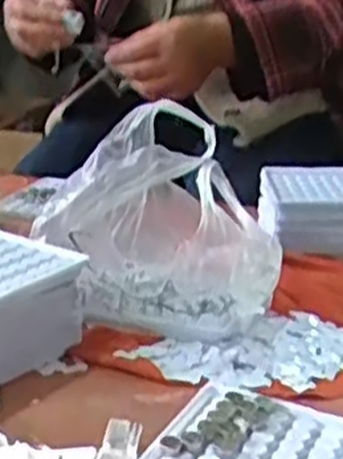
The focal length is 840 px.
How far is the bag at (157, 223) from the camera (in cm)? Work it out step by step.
Opposite edges: (111, 130), (243, 331)
Actual size ≈ 17.9 cm
Size in the image = √((243 − 111)² + (331 − 130)²) = 240 px
Depth = focal length × actual size ÷ size in the image = 840 × 17.9 ÷ 240 = 62.6 cm
